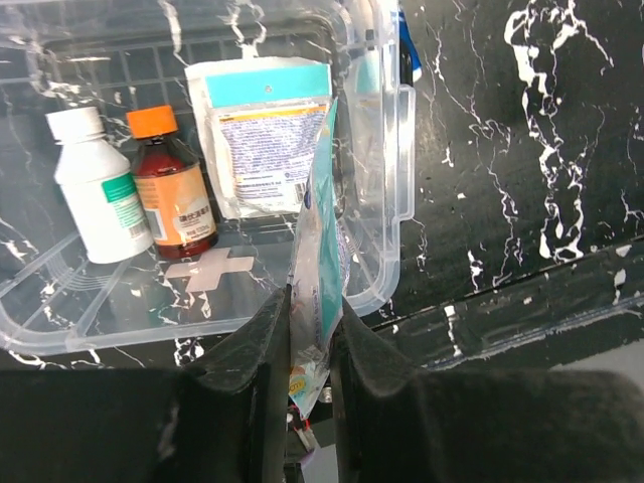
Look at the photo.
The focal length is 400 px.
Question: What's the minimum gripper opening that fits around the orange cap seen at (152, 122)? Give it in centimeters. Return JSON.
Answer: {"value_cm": 1.6}

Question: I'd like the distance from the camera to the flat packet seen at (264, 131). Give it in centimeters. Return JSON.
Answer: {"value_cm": 25.1}

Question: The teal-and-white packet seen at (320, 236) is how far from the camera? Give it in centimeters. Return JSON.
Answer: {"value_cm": 14.3}

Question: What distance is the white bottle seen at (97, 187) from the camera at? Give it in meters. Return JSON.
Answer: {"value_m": 0.248}

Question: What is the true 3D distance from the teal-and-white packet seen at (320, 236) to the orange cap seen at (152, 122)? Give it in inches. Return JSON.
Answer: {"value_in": 6.3}

